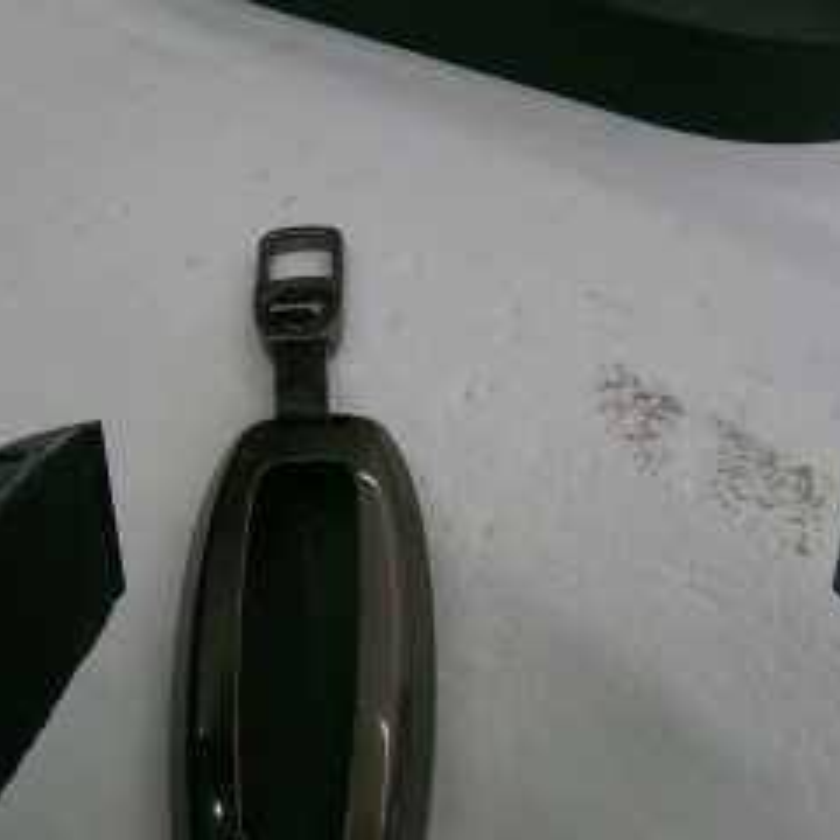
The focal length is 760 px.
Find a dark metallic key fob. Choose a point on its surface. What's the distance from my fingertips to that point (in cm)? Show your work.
Where the fingertips would meet: at (454, 477), depth: about 11.2 cm
Dark metallic key fob: at (306, 666), depth: about 11.9 cm
Forward = object depth - fingertip depth = 11.9 - 11.2 = 0.7 cm
Right of the fingertips: about -2.3 cm
Down from the fingertips: about 3.0 cm
Distance = sqrt(forward^2 + right^2 + down^2) = sqrt(0.7^2 + (-2.3)^2 + 3.0^2) = 3.8 cm
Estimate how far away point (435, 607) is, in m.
0.136
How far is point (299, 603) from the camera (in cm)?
12.4
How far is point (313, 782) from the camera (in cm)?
11.0
